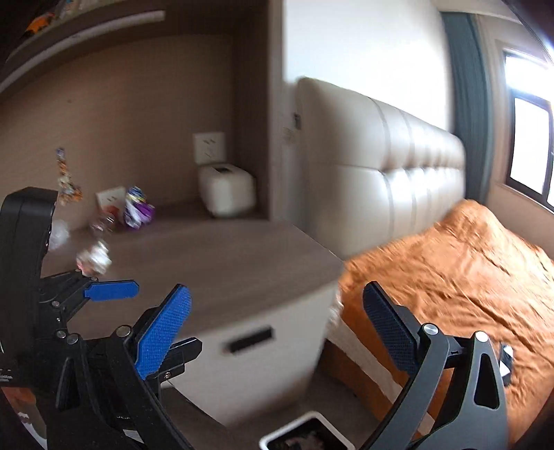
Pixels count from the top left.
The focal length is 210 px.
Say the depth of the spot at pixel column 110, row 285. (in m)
About 0.147 m.
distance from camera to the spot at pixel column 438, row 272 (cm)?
Close to 64.1 cm.
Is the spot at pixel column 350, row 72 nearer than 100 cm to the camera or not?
yes
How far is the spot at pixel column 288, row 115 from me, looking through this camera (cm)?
The depth is 58.1 cm.
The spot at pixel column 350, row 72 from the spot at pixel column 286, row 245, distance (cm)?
That's roughly 70.7 cm.
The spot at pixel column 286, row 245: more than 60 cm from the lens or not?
no
